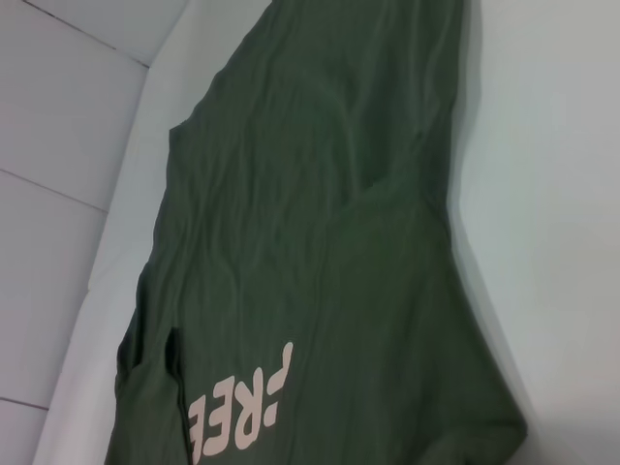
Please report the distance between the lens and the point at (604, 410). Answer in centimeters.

~20.5 centimeters

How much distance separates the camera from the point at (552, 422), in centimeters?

~21.9 centimeters

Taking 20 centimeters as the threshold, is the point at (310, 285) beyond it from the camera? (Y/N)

Y

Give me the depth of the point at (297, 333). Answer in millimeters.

~374 millimeters

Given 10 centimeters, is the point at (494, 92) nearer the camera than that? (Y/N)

N

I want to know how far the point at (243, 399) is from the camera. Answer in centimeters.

~40.9 centimeters

